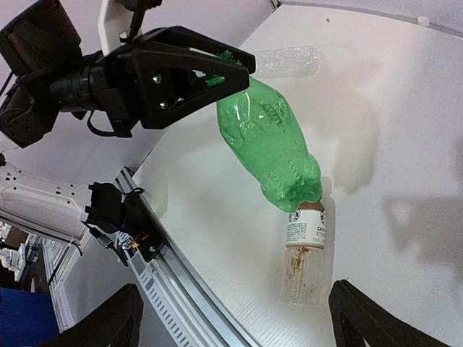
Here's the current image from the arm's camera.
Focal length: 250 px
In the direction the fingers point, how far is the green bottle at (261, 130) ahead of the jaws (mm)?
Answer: 119 mm
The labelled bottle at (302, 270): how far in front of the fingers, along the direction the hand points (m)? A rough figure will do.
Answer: 0.14 m
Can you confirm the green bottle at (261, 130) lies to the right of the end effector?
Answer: Yes
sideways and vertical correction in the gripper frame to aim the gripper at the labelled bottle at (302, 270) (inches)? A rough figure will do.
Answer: Right: 3 in and down: 6 in
